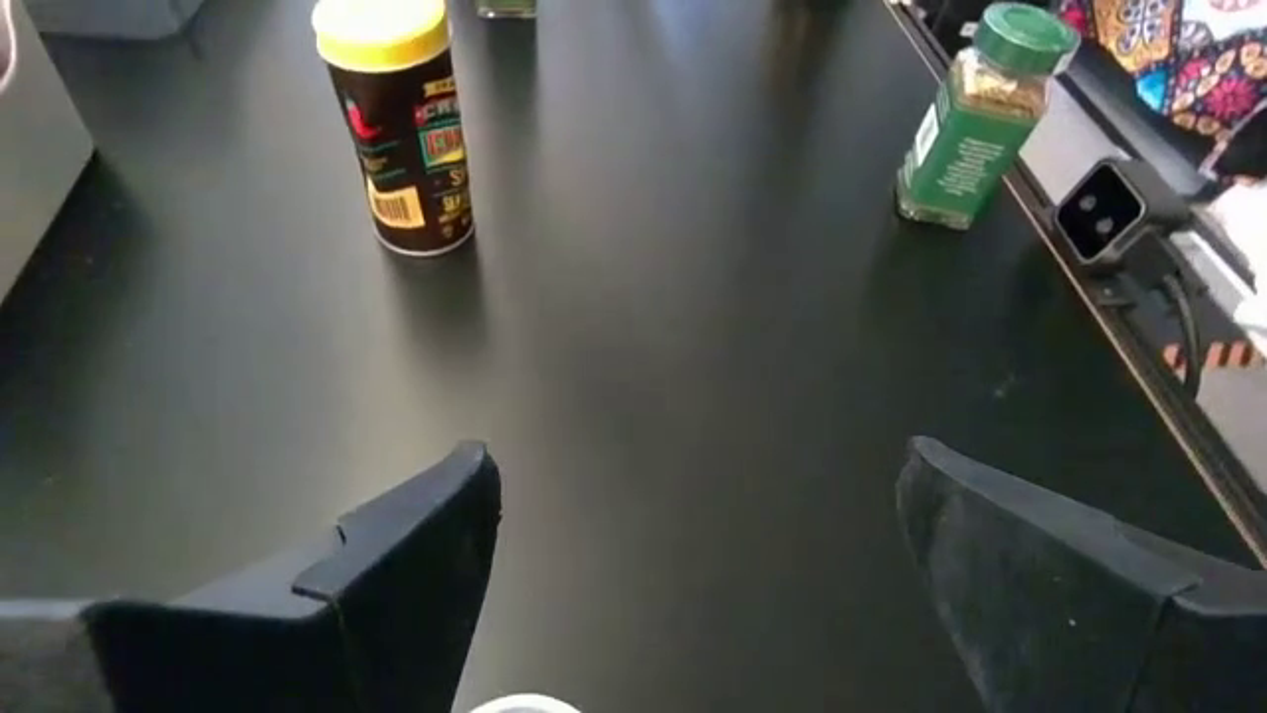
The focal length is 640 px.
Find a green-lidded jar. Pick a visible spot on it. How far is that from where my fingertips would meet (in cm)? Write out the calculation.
Where the fingertips would meet: pixel (698, 478), depth ~ 11.0 cm
Green-lidded jar: pixel (986, 109), depth ~ 30.8 cm
Ahead = object depth - fingertip depth = 30.8 - 11.0 = 19.8 cm
Right of the fingertips ~ 15.8 cm
Down from the fingertips ~ -14.3 cm
Total distance = sqrt(ahead**2 + right**2 + down**2) = sqrt(19.8**2 + 15.8**2 + (-14.3)**2) = 29.1 cm
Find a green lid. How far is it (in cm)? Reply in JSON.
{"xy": [1022, 38], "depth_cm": 28.5}
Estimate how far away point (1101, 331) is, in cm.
33.1
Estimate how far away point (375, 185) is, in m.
0.281
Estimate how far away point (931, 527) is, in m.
0.095
